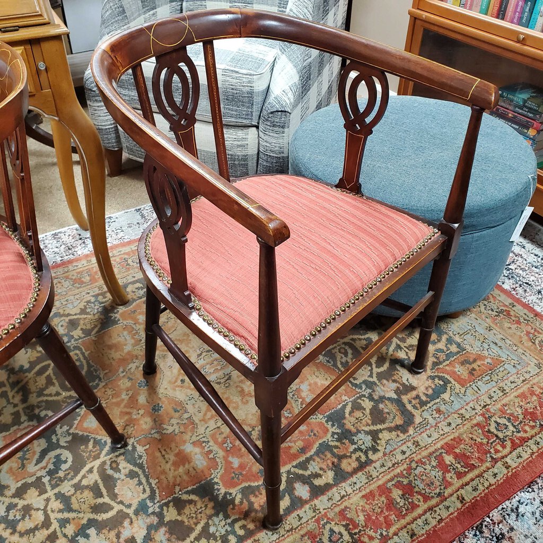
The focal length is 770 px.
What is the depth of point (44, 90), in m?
1.621
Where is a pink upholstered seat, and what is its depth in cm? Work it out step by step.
Location: (303, 259)
Edge pixels: (168, 277), (429, 227)
Span in the image = √((429 - 168)² + (277 - 227)²) = 266 px
Actual span ≈ 49.6 cm
Distance = focal length · actual span / span in the image = 770 · 49.6 / 266 = 143.6 cm
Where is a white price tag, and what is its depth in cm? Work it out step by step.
Location: (522, 224)
Edge pixels: (512, 241), (530, 207)
Span in the image = √((530 - 512)² + (241 - 207)²) = 38 px
Actual span ≈ 9.0 cm
Distance = focal length · actual span / span in the image = 770 · 9.0 / 38 = 182.4 cm
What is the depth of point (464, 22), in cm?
225.5
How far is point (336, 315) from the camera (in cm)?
137.1
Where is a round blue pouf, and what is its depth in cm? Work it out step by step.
Location: (428, 181)
Edge pixels: (322, 109), (511, 242)
Span in the image = √((511 - 322)² + (242 - 109)²) = 231 px
Actual span ≈ 53.5 cm
Distance = focal length · actual span / span in the image = 770 · 53.5 / 231 = 178.3 cm
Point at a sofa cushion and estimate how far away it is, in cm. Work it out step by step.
Location: (231, 77)
Edge pixels: (119, 91), (270, 73)
Span in the image = √((270 - 119)² + (91 - 73)²) = 152 px
Actual span ≈ 43.0 cm
Distance = focal length · actual span / span in the image = 770 · 43.0 / 152 = 217.8 cm
